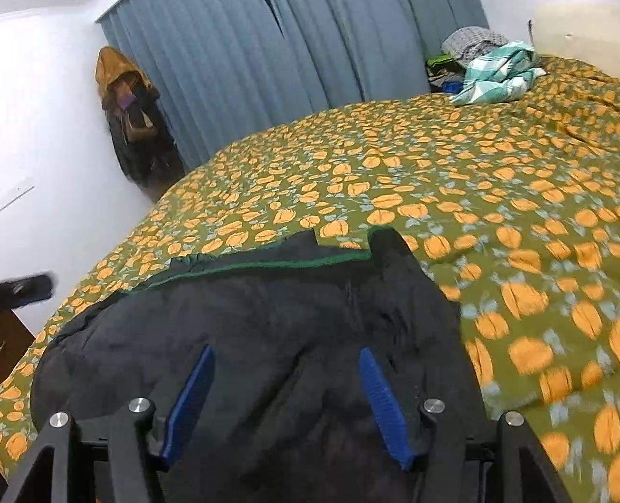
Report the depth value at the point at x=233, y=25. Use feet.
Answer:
6.2
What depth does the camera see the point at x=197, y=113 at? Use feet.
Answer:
8.0
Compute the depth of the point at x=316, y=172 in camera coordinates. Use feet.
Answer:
2.6
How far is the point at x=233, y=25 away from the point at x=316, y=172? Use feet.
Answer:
7.0
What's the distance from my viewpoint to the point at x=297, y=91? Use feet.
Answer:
7.3
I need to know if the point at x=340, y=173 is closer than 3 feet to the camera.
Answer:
Yes.
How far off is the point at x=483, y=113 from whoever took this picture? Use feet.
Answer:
2.9
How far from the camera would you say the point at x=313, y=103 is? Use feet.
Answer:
7.4
